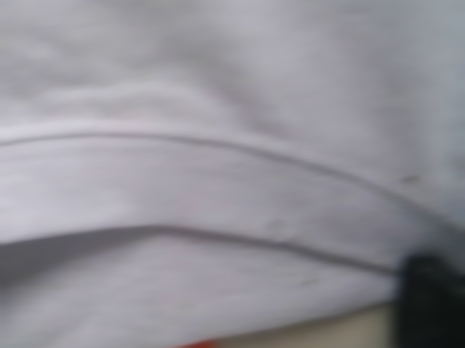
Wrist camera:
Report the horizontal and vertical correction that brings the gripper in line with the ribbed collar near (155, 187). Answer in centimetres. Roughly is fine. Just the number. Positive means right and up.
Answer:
(-1, 3)
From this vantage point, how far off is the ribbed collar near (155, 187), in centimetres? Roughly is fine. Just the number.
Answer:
10
